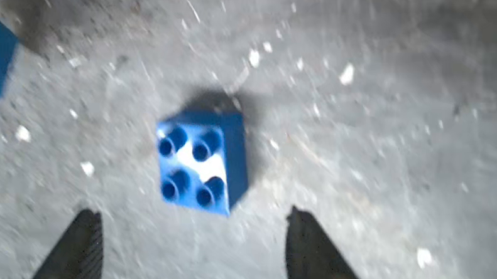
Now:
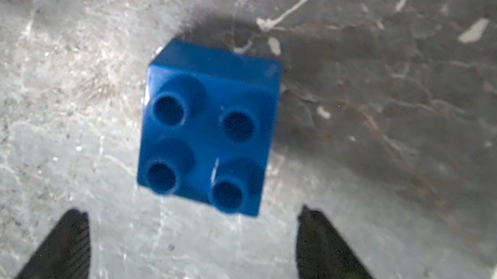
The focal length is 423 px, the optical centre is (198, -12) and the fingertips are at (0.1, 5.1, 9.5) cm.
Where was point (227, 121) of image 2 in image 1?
[194, 150]
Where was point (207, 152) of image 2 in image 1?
[195, 176]
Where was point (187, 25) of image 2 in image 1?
[187, 98]
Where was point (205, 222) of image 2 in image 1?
[221, 236]
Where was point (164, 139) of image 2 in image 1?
[172, 170]
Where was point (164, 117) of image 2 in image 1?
[164, 153]
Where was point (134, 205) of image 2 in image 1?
[179, 229]
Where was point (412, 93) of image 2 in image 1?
[323, 123]
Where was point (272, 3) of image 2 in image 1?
[229, 77]
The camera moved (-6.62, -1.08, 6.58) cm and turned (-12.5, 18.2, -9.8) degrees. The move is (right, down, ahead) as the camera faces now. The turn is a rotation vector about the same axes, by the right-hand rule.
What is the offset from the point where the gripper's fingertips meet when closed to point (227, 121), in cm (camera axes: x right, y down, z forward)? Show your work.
Match in image 1: (194, 150)
Lens distortion: small
Corrected for the turn = (194, 150) rotated by (12.5, -18.2, 9.8) degrees = (38, 43)
Parallax in x = 38 - 227 = -189 px
Pixels from centre = 38 - 198 = -160 px
Depth = (focal length × move right - pixels from centre × move ahead) / parallax = (423 × (-6.62) - (-160) × 6.58) / (-189) = (-2800.26 - (-1052.8)) / (-189) = -1747.46 / (-189) = 9.2 cm
Right of the camera ≈ 0.6 cm
Down from the camera ≈ 2.7 cm
Offset = (right, down, depth) - fingertips = (0.6, 2.7, 9.2) - (0.1, 5.1, 9.5) = (0.5, -2.4, -0.3) cm
Between the fingers? no
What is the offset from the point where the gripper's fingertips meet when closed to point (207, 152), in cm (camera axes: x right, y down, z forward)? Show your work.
Match in image 1: (195, 176)
Lens distortion: small
Corrected for the turn = (195, 176) rotated by (12.5, -18.2, 9.8) degrees = (36, 67)
Parallax in x = 36 - 207 = -171 px
Pixels from centre = 36 - 198 = -162 px
Depth = (focal length × move right - pixels from centre × move ahead) / parallax = (423 × (-6.62) - (-162) × 6.58) / (-171) = (-2800.26 - (-1065.96)) / (-171) = -1734.3 / (-171) = 10.1 cm
Right of the camera ≈ 0.2 cm
Down from the camera ≈ 3.7 cm
Offset = (right, down, depth) - fingertips = (0.2, 3.7, 10.1) - (0.1, 5.1, 9.5) = (0.1, -1.4, 0.6) cm
Between the fingers? maybe
